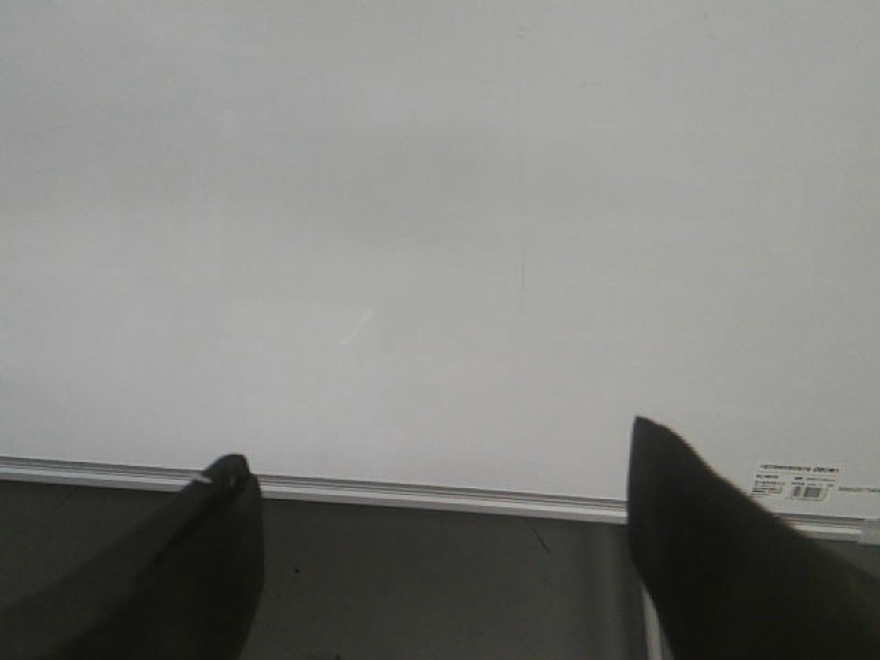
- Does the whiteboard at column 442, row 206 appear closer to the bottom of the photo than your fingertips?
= no
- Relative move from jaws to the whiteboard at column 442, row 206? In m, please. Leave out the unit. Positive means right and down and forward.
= -0.002, -0.004, 0.230
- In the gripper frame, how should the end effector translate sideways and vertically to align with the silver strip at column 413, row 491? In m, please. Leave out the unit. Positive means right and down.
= -0.019, 0.180
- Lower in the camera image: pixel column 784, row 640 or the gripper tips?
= pixel column 784, row 640
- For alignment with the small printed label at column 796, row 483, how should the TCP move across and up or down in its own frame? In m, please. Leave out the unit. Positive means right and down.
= 0.209, 0.165
